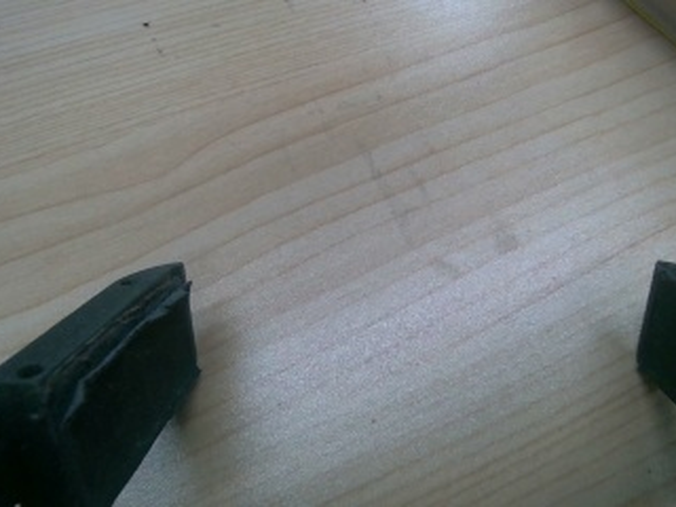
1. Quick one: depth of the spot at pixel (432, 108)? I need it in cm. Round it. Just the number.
12
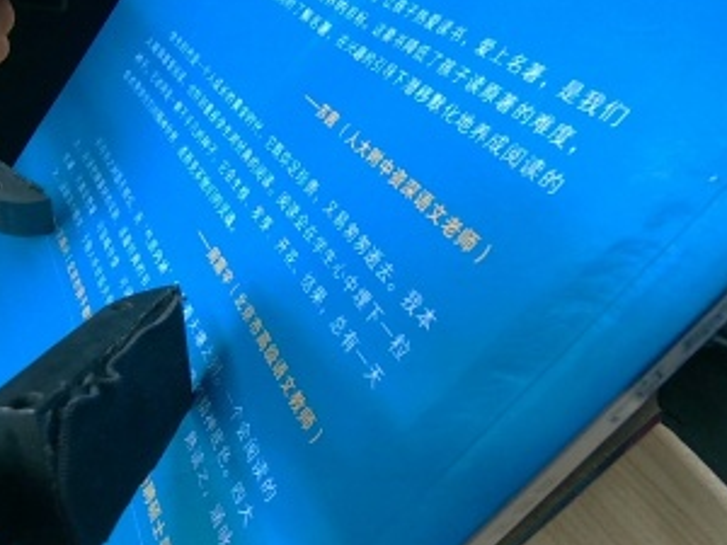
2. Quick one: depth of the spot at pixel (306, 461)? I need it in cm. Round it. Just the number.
7
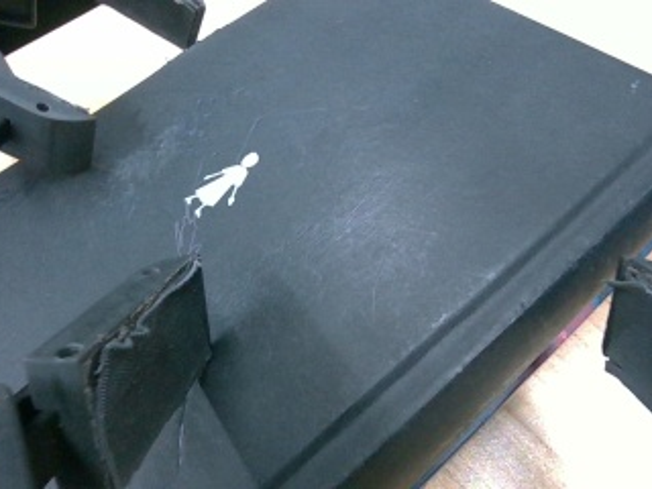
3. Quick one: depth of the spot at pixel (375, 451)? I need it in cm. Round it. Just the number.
9
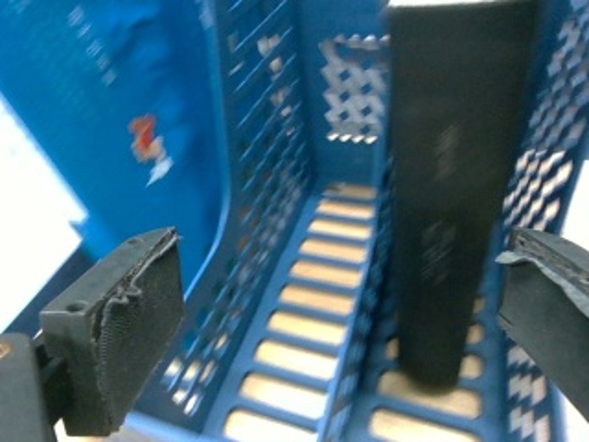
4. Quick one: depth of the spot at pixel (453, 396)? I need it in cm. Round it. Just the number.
23
